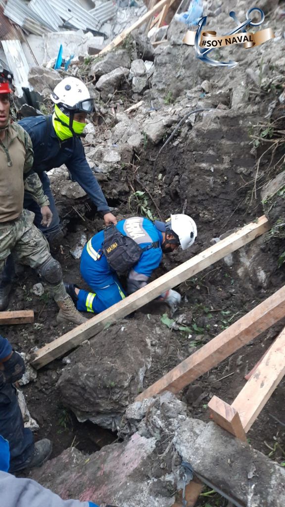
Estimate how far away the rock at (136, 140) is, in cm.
486.3
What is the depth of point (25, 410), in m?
2.85
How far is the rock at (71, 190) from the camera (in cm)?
433.6
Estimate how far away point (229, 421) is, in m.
1.56
